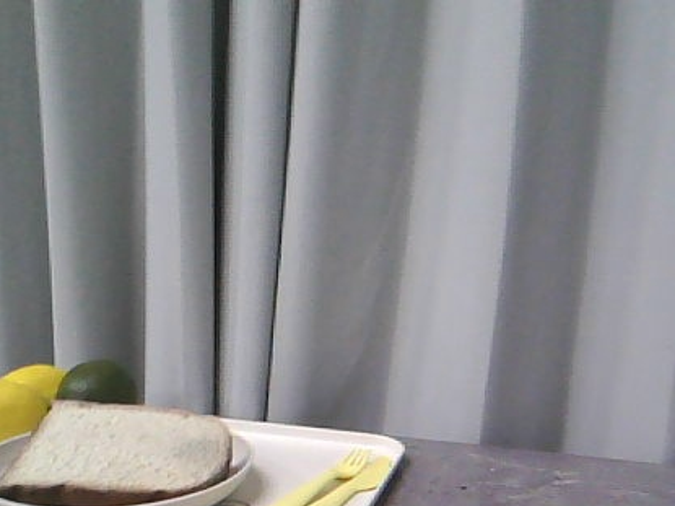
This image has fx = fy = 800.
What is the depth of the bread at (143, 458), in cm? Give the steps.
Real size: about 13.6 cm
Opposite edges: (24, 451), (228, 464)
Size in the image = sqrt((228 - 24)^2 + (464 - 451)^2) = 204 px
Depth = focal length * real size / size in the image = 800 * 13.6 / 204 = 53.3 cm
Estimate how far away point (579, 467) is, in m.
0.72
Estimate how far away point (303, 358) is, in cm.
79.4
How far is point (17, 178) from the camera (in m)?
0.83
